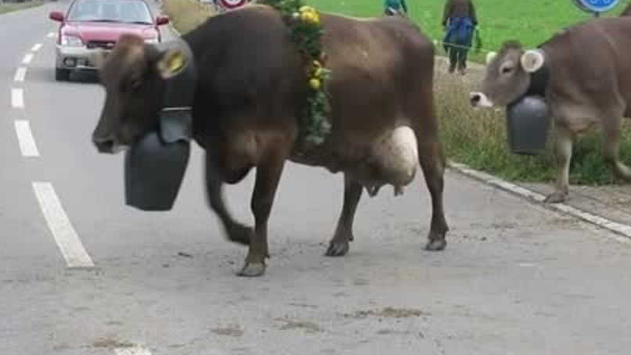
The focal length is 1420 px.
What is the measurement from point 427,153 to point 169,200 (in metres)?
2.12

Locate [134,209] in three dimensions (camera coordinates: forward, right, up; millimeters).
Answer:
(11297, -1431, -256)

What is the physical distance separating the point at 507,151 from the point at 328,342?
7.31m

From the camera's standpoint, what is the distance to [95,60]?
8.47 metres

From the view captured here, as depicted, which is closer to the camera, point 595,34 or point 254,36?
point 254,36

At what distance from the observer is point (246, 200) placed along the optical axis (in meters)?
11.9

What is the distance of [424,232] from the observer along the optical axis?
10503 millimetres

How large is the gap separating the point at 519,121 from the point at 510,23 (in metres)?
34.5

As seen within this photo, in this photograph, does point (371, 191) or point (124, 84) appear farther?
point (371, 191)

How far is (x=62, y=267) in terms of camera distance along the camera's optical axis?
29.5 feet

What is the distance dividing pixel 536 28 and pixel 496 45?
618 cm

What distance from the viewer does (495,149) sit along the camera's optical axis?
14.3 meters

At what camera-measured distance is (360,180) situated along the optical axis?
9599 mm

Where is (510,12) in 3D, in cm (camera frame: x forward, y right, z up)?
(5159, 713, 602)

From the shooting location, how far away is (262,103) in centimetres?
853

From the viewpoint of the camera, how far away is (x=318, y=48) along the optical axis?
878 cm

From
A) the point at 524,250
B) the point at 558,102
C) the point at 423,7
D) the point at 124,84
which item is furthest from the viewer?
the point at 423,7

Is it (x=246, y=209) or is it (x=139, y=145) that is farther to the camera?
(x=246, y=209)

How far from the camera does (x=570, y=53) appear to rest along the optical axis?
1161cm

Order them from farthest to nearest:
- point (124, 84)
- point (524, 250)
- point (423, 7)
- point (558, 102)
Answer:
point (423, 7) → point (558, 102) → point (524, 250) → point (124, 84)

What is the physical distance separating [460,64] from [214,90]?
56.2 ft

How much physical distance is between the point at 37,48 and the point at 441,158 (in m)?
28.2

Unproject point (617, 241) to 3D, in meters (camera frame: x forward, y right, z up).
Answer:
(10.16, 2.17, -0.46)
